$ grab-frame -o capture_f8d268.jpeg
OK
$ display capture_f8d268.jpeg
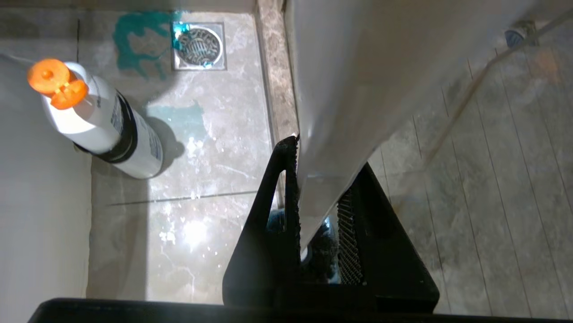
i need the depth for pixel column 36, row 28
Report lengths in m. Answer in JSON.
{"value_m": 0.494}
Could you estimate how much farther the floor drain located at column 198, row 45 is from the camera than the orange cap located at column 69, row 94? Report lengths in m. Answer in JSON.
{"value_m": 0.327}
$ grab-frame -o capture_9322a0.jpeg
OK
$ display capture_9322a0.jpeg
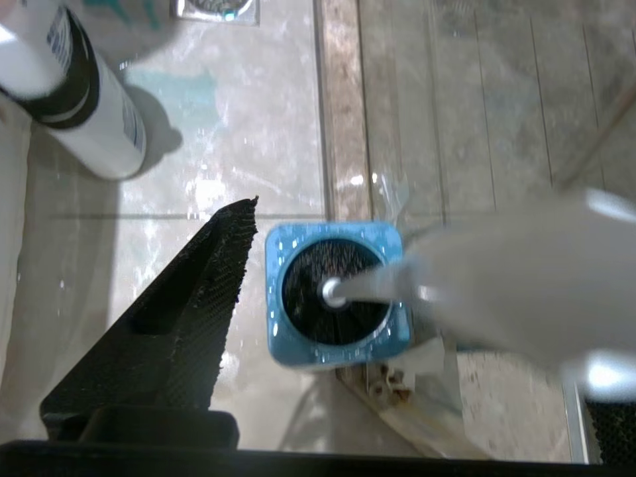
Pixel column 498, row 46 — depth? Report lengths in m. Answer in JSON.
{"value_m": 0.545}
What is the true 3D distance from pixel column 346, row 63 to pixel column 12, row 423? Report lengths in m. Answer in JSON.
{"value_m": 0.489}
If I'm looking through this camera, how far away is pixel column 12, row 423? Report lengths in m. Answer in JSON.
{"value_m": 0.417}
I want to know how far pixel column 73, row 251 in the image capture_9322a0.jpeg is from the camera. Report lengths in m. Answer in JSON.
{"value_m": 0.449}
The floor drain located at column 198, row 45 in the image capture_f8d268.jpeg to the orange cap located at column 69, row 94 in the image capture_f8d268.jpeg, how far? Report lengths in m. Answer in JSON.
{"value_m": 0.370}
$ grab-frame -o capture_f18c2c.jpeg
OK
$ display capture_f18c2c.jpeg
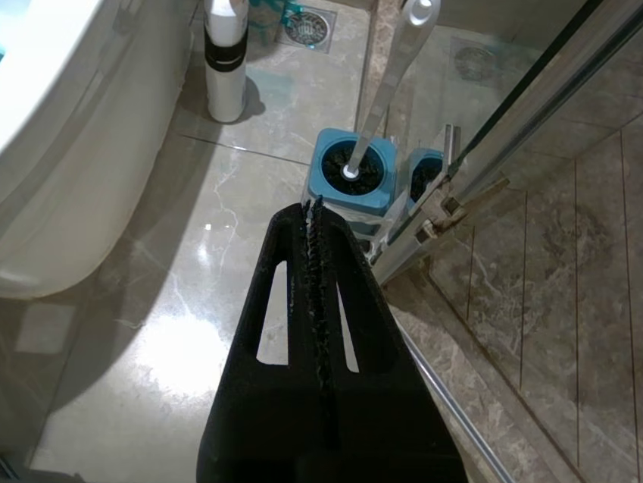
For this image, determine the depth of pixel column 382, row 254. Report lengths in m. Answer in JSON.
{"value_m": 0.616}
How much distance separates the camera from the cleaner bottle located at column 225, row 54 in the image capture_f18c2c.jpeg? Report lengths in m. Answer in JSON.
{"value_m": 0.655}
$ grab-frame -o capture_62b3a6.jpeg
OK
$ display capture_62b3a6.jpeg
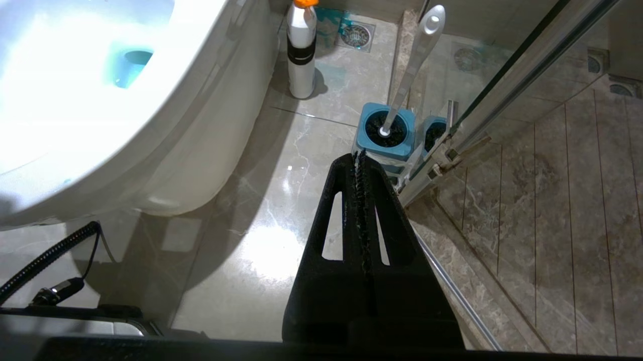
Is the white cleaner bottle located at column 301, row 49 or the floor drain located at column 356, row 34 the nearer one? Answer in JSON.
{"value": "white cleaner bottle"}
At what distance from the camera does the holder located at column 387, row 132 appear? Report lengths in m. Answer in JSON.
{"value_m": 0.599}
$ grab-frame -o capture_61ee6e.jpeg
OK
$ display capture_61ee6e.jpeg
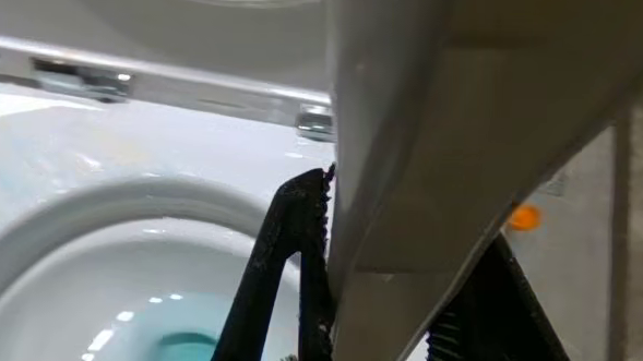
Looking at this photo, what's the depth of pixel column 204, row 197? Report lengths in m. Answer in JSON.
{"value_m": 0.477}
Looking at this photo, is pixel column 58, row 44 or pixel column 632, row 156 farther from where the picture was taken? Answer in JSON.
{"value": "pixel column 632, row 156"}
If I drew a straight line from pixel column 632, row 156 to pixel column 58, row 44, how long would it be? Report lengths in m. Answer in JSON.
{"value_m": 0.754}
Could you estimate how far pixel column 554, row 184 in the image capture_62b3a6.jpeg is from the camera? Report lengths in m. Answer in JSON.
{"value_m": 0.757}
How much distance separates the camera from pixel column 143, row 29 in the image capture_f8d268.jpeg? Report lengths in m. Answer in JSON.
{"value_m": 0.536}
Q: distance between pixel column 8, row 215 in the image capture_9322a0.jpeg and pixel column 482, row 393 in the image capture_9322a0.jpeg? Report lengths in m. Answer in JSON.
{"value_m": 0.502}
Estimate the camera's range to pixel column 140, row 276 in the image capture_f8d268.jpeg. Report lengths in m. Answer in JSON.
{"value_m": 0.451}
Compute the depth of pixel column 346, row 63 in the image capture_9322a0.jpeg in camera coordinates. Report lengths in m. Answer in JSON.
{"value_m": 0.480}
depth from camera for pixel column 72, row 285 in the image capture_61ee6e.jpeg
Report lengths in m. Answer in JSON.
{"value_m": 0.517}
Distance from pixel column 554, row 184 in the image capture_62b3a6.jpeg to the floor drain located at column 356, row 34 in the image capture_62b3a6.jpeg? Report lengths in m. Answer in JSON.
{"value_m": 0.638}
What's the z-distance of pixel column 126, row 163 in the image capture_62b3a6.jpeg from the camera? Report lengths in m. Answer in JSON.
{"value_m": 0.328}
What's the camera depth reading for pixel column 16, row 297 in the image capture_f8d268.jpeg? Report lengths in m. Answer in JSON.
{"value_m": 0.292}
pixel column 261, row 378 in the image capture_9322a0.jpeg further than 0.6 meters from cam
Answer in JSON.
{"value": false}
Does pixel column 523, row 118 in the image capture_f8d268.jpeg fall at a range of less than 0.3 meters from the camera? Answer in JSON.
{"value": false}
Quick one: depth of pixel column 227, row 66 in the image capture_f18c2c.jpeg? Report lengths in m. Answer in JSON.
{"value_m": 0.674}
